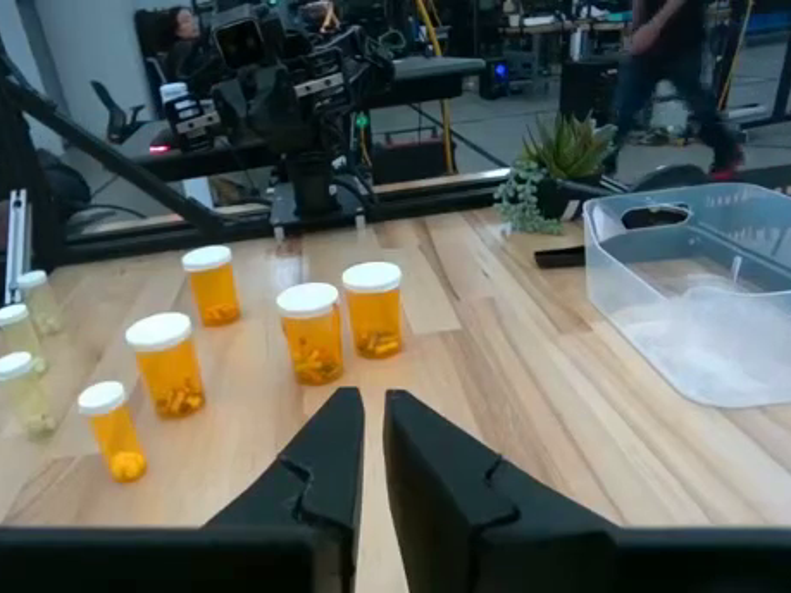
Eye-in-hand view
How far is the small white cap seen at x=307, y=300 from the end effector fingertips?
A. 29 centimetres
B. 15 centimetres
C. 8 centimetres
A
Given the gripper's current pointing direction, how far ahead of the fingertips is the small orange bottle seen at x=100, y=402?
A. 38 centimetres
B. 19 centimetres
B
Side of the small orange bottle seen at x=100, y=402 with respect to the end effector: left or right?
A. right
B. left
B
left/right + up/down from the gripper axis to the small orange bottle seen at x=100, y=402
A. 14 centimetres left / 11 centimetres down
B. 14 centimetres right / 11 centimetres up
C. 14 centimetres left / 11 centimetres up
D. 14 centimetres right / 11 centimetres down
A
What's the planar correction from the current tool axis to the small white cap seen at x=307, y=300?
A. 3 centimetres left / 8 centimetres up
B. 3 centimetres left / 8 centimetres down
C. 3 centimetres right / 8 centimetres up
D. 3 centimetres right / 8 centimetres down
B
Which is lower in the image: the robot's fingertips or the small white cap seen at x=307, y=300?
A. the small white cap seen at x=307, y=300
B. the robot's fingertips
B
